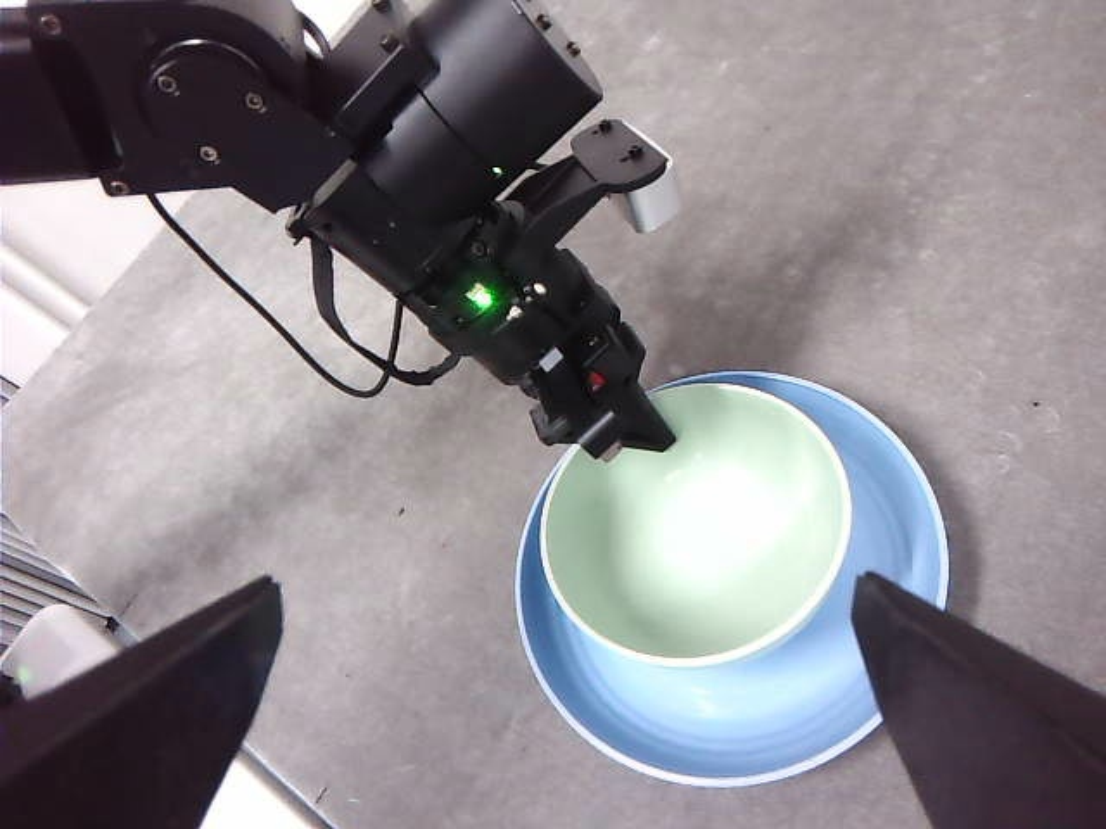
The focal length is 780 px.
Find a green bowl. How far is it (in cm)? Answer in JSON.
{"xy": [693, 553], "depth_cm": 37.4}
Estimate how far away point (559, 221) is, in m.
0.293
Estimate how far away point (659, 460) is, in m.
0.390
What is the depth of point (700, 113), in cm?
56.3
